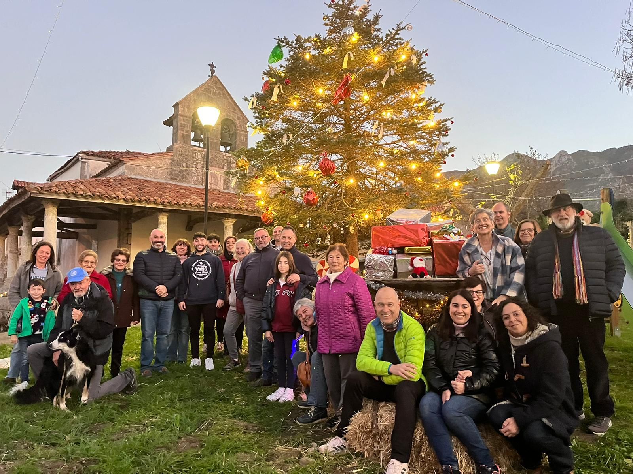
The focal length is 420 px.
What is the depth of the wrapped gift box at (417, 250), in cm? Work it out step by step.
Edges: (403, 250), (431, 249)
Real size ≈ 32.6 cm
Size in the image = √((431 - 403)² + (250 - 249)²) = 28 px
Distance from the camera = focal length × real size / size in the image = 420 × 32.6 / 28 = 489.0 cm
